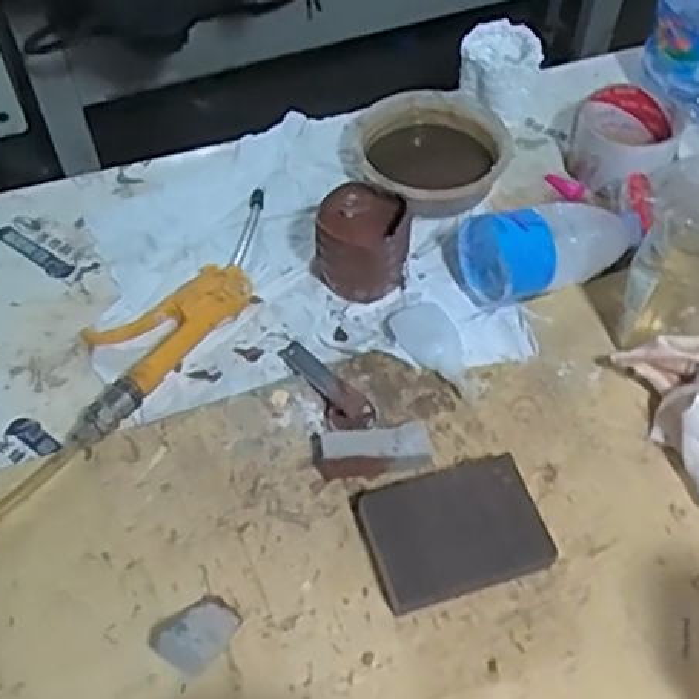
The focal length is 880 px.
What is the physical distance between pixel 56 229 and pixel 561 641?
494 mm

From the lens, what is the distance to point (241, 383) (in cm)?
63.0

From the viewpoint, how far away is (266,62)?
66.37 inches

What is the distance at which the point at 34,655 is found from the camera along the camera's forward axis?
19.71 inches

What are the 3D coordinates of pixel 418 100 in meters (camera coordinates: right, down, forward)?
(0.059, -0.213, 0.749)

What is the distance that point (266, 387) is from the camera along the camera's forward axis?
0.611 m

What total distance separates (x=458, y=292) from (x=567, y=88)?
0.261m

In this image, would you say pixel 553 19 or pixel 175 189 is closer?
pixel 175 189

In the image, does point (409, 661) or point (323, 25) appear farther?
point (323, 25)

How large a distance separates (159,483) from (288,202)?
0.273 m

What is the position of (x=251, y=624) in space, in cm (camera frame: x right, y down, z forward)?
(-5.7, 15.9, 50.9)

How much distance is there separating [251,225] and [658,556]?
0.391 metres

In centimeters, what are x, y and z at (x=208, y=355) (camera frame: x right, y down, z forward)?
(-10.2, 0.4, 63.0)

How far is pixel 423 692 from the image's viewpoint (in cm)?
48.9

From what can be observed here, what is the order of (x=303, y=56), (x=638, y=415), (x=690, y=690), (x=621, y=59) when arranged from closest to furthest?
(x=690, y=690)
(x=638, y=415)
(x=621, y=59)
(x=303, y=56)

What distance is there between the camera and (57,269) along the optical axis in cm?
68.1

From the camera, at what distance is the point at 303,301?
0.659 m

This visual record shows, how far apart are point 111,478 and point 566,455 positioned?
0.969 feet

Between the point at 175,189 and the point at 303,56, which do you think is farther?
the point at 303,56

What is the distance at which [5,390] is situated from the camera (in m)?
0.614

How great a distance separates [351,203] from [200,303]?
13.3 centimetres

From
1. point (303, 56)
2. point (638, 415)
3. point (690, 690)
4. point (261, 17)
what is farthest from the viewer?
point (303, 56)

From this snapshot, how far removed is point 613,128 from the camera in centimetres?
75.2
